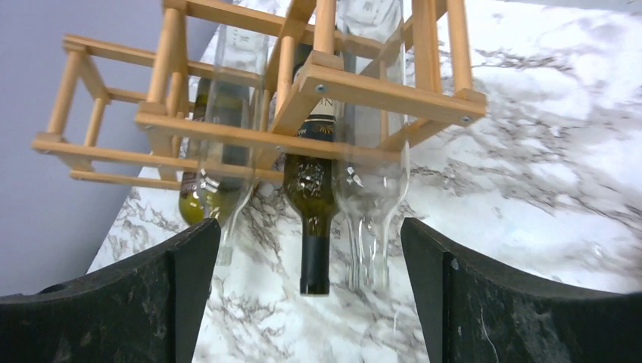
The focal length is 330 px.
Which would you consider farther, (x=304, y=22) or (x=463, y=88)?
(x=304, y=22)

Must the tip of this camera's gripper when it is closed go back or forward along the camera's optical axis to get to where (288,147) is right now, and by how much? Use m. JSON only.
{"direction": "forward", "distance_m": 0.136}

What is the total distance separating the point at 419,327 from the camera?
13.63 inches

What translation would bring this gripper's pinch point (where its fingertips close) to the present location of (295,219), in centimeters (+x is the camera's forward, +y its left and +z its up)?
(29.8, 3.2, -3.0)

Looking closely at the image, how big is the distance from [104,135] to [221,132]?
45.1 cm

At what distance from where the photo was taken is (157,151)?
332mm

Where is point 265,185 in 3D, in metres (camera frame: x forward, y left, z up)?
(0.485, 0.085, -0.003)

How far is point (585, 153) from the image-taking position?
32.2 centimetres

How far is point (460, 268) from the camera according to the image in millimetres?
87

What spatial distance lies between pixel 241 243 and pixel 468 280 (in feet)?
1.400

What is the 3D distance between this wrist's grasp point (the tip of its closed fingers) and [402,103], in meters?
0.107

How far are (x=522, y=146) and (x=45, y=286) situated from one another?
81.3 centimetres

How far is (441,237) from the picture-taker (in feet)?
0.370

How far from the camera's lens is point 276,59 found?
34.5 cm

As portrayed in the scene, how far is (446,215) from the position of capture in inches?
14.32

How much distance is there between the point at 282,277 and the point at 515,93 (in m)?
0.357

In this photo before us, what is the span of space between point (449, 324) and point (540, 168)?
31.0cm

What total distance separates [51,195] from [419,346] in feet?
2.054

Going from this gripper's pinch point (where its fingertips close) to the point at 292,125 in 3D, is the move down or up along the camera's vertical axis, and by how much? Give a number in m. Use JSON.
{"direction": "up", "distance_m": 0.065}

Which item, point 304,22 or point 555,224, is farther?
point 555,224

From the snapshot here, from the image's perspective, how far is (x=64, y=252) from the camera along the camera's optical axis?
0.614 meters

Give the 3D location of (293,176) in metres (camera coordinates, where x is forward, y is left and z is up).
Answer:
(0.338, 0.030, 0.007)

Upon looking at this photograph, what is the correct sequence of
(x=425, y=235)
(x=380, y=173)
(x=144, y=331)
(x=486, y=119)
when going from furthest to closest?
1. (x=486, y=119)
2. (x=380, y=173)
3. (x=425, y=235)
4. (x=144, y=331)

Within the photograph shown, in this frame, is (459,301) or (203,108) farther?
(203,108)

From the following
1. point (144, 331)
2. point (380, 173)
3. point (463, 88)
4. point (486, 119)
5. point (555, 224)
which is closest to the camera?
point (144, 331)

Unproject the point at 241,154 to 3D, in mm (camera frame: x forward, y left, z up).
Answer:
(336, 83, 30)

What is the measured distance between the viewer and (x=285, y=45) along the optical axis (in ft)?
1.023
